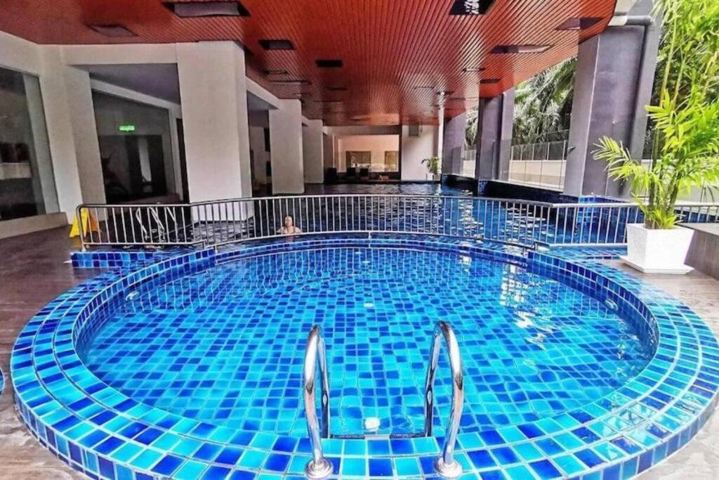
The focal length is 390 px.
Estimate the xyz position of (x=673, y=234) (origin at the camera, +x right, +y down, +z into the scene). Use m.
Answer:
(3.08, -0.06, 3.86)

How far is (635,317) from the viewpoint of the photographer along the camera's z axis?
131 inches

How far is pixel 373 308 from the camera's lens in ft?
12.0

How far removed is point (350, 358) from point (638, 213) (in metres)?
5.82

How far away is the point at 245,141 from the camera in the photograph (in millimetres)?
7523

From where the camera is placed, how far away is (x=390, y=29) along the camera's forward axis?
6316 millimetres

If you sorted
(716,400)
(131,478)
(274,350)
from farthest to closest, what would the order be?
1. (274,350)
2. (716,400)
3. (131,478)

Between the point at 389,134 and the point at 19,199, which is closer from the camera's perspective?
the point at 19,199

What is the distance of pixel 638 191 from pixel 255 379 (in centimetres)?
440

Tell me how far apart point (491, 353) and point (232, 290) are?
2.70 metres

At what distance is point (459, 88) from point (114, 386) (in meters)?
11.7

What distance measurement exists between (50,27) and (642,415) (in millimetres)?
8412

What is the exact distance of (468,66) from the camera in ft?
29.4

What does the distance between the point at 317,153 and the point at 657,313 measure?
1868 centimetres

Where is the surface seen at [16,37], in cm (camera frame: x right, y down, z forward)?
(-557, -329, 639)

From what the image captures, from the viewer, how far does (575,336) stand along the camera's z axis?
3102 millimetres

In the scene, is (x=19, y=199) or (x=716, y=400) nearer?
(x=716, y=400)

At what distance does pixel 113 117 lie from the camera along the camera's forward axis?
9484mm

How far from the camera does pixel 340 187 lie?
1803cm

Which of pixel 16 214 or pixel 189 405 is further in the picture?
pixel 16 214

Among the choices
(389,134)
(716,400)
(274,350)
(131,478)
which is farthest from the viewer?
(389,134)

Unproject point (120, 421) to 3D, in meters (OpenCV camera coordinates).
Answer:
(-1.10, 0.83, 1.80)

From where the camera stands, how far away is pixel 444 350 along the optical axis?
3.03 m
